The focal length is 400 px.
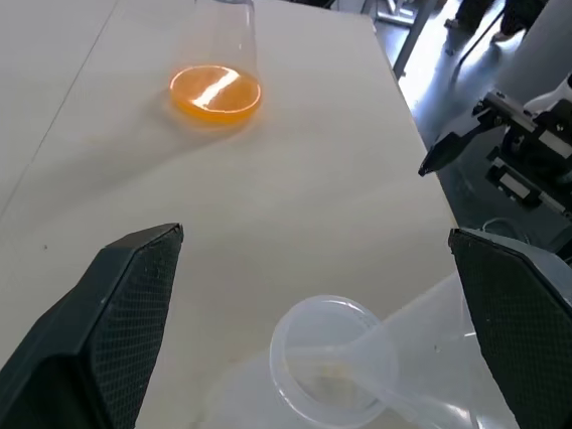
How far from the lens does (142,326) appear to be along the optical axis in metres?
0.074

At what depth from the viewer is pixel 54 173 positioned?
31.6 centimetres

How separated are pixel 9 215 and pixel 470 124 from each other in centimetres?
31.6

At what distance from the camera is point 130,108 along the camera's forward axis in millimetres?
381

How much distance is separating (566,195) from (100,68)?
16.82 inches

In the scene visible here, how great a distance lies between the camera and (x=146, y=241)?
0.260 feet

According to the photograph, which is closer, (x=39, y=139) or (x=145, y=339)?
(x=145, y=339)

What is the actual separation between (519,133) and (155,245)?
23.1 centimetres

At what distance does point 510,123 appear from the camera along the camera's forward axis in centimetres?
22.8

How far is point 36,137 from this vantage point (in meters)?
0.336

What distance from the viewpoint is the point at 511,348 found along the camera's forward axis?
2.92 inches

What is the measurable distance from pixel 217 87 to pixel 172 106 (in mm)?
49

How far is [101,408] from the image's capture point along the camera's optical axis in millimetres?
61

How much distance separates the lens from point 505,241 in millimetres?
84

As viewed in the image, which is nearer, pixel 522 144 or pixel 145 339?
pixel 145 339

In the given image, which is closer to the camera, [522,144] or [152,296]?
[152,296]

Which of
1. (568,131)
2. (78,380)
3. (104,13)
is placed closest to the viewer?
(78,380)

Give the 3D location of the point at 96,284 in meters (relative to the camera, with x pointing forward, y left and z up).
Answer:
(0.065, 0.032, -0.012)

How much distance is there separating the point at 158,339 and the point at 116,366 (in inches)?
0.75

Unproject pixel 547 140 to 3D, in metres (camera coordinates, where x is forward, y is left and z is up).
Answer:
(0.230, -0.154, 0.044)

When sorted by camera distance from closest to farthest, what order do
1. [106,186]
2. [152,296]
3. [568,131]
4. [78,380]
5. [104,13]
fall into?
[78,380] < [152,296] < [568,131] < [106,186] < [104,13]

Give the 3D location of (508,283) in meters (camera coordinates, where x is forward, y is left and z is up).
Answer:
(0.076, -0.043, -0.013)

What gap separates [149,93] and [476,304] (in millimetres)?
387
